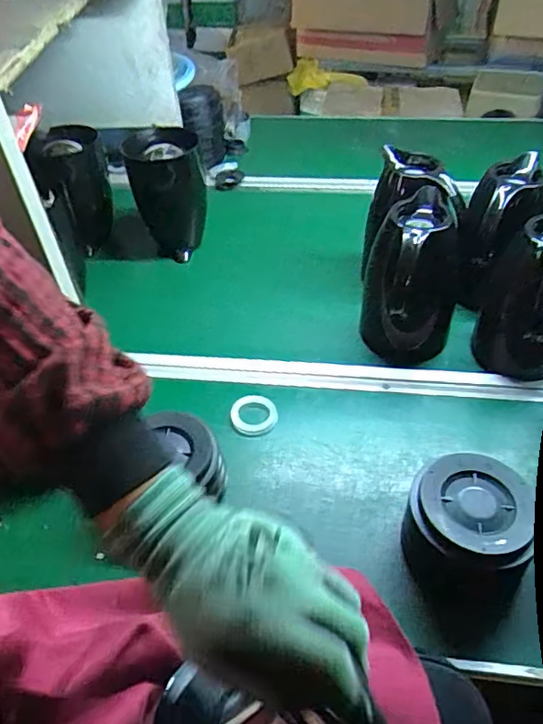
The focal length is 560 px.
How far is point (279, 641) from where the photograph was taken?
0.868 feet

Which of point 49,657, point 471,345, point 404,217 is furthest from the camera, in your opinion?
point 471,345

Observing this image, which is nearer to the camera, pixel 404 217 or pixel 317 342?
pixel 404 217

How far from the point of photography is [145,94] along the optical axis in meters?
1.001

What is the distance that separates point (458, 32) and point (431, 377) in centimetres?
170.9

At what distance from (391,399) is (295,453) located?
0.146 meters

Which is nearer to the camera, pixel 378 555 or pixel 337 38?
pixel 378 555

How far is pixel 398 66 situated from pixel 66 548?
2090mm

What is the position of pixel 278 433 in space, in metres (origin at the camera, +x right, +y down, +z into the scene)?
(0.008, 0.088, 0.690)

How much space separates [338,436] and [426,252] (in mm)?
299

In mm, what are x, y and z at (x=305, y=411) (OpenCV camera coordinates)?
(44, 63, 712)

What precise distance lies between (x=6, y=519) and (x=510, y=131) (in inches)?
44.82

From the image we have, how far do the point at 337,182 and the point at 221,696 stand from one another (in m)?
0.923

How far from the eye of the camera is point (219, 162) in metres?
1.109

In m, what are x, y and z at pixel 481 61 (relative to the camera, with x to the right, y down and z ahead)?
(0.730, -1.047, 1.960)

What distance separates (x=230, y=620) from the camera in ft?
0.883

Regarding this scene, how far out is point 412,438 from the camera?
669 mm

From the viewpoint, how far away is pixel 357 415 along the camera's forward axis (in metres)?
0.702

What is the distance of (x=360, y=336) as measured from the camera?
0.814 m

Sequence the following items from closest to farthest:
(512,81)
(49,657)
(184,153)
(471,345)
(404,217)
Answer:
(49,657)
(404,217)
(471,345)
(184,153)
(512,81)

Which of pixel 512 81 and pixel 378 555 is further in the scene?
pixel 512 81

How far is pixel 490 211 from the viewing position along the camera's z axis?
0.716 meters

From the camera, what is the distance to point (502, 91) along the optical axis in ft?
6.154
